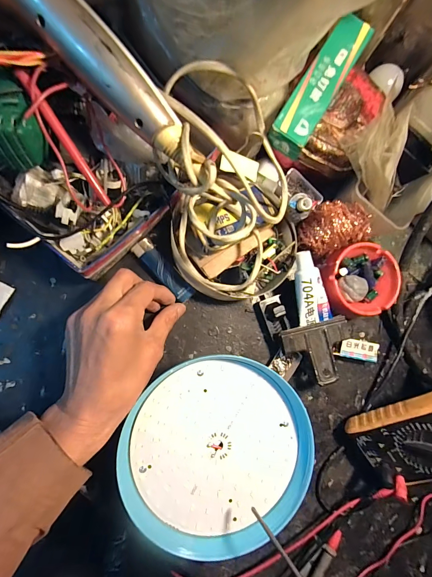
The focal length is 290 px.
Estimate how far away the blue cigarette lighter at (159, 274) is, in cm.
31.6
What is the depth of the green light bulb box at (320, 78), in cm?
27.7
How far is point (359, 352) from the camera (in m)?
0.330
